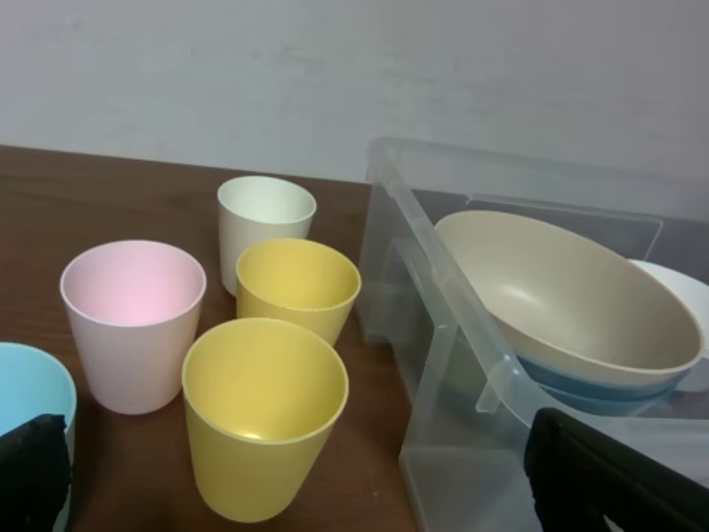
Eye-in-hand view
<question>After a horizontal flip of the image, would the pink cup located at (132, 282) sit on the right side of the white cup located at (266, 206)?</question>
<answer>yes</answer>
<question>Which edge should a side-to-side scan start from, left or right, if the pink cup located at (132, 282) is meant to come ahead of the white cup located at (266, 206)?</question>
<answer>left</answer>
